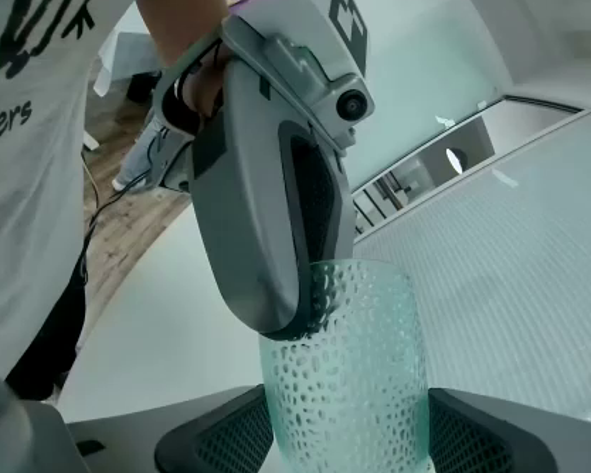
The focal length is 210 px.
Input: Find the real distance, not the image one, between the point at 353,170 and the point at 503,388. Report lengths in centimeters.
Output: ~193.0 cm
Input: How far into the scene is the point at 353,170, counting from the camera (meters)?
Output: The camera is 1.938 m from the point at 353,170.
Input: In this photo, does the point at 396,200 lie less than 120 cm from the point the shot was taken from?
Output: No.
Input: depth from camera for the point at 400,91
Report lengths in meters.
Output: The point at 400,91 sits about 1.501 m away.
